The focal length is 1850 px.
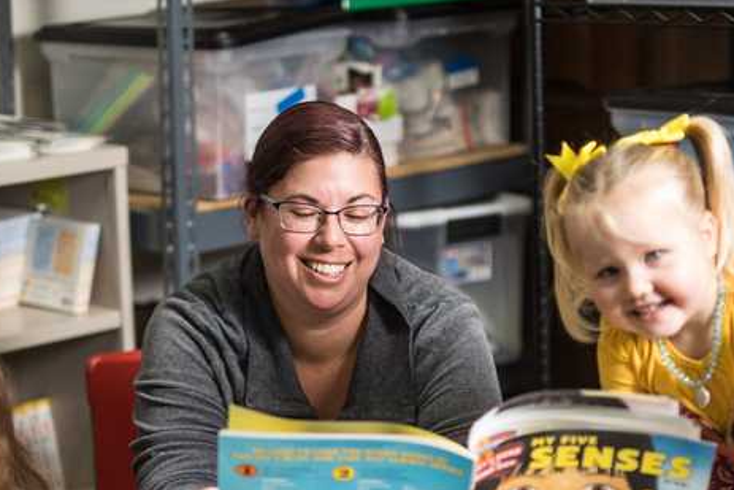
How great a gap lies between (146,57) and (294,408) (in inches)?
48.0

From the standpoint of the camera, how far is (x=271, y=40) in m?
3.20

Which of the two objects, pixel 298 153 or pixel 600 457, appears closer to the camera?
pixel 600 457

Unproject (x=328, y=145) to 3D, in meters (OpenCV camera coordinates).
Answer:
(-0.04, -0.11, 2.03)

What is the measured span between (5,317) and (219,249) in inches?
17.3

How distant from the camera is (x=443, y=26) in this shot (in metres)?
3.49

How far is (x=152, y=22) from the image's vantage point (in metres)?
3.22

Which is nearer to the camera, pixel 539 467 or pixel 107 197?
pixel 539 467

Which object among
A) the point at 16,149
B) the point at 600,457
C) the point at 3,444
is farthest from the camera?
the point at 16,149

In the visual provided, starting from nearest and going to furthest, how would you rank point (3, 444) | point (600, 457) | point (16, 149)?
point (600, 457) → point (3, 444) → point (16, 149)

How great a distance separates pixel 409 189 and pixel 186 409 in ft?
4.65

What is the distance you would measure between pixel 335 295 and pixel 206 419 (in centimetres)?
20

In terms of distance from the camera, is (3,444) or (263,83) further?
(263,83)

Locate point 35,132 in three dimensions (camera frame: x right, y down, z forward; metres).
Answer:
(-0.55, -0.19, 3.07)

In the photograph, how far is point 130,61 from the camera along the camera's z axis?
319 cm

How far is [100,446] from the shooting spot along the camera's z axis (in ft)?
7.92

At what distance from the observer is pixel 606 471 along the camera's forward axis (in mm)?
1687

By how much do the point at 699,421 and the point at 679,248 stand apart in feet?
0.78

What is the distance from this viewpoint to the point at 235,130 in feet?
10.4

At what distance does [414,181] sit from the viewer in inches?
134

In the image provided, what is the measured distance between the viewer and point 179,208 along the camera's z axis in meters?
3.05

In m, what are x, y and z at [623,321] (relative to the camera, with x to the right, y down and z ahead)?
(0.25, 0.07, 1.77)

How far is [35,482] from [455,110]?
172cm
